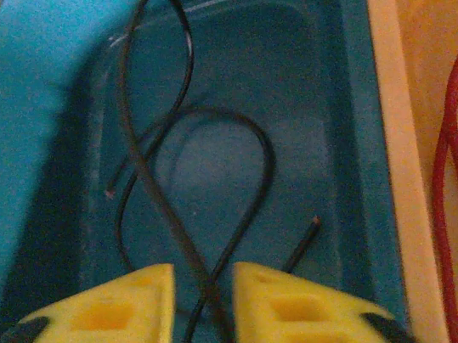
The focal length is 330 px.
* **range to the orange bin at pixel x=402, y=78 from gripper tips:** 0.071 m
